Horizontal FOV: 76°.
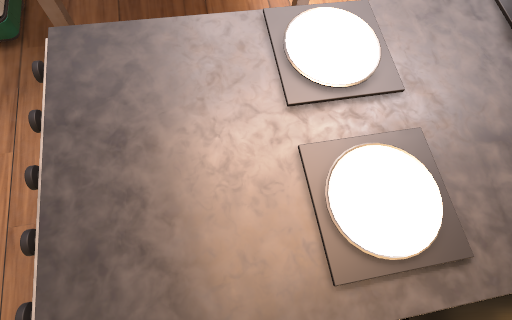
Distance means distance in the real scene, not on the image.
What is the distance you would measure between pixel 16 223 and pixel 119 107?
120.5cm

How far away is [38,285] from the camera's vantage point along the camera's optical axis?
520 millimetres

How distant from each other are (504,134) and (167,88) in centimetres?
71.0

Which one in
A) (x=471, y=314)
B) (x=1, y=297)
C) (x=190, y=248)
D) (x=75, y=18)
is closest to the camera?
(x=190, y=248)

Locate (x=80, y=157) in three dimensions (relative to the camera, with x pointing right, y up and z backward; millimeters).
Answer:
(-322, 5, -604)

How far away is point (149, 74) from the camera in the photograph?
682mm

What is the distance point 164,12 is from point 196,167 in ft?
5.561

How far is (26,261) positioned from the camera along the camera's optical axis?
1.411 metres

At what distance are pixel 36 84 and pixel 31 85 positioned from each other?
0.97 inches

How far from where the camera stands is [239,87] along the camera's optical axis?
68.7 centimetres

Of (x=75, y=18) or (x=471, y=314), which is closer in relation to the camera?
(x=471, y=314)

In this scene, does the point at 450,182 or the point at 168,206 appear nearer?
the point at 168,206

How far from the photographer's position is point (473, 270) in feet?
1.906

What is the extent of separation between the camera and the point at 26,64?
1774 mm

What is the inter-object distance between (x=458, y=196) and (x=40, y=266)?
2.461 ft

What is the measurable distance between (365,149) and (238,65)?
317 mm

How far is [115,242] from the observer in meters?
0.553

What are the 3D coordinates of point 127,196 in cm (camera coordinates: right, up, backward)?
(-22.8, -6.5, -58.4)

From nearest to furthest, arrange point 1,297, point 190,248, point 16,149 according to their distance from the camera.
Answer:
1. point 190,248
2. point 1,297
3. point 16,149

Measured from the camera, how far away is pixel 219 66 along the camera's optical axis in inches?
27.66

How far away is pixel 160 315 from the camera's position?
51.7 cm

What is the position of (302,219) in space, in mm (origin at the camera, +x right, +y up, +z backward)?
(84, -107, -592)
